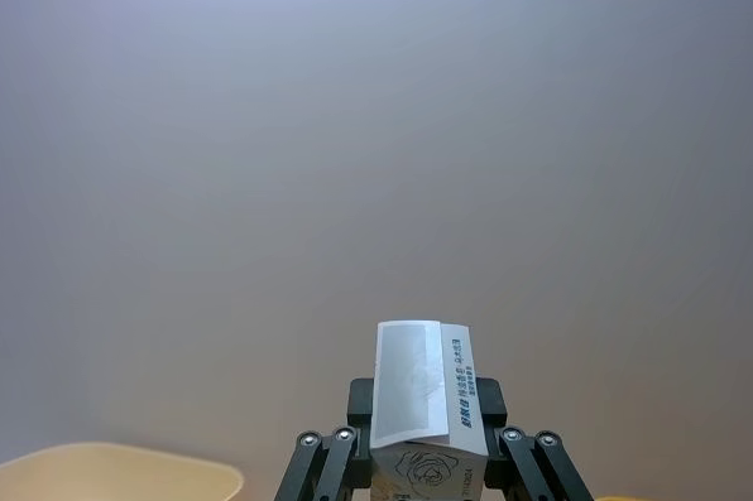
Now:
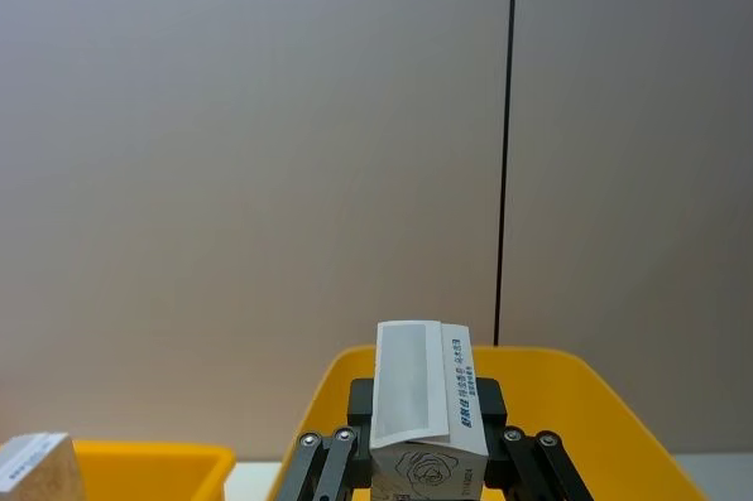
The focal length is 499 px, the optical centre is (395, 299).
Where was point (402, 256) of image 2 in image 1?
[665, 400]
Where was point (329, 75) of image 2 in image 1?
[596, 210]
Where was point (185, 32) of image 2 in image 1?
[460, 173]
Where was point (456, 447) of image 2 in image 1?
moved
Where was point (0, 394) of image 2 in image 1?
[256, 477]
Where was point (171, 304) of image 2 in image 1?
hidden
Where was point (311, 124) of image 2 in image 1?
[573, 257]
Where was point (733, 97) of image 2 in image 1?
out of view
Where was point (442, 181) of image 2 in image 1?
[721, 321]
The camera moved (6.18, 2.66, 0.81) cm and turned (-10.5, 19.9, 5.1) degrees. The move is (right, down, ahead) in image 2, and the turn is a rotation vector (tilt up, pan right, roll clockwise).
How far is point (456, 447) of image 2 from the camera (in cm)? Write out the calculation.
Match in image 1: it moved, so can't triangulate
Depth ≈ 14.5 cm
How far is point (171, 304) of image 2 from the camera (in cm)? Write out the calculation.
Match in image 1: hidden, so can't triangulate
Depth ≈ 42.9 cm
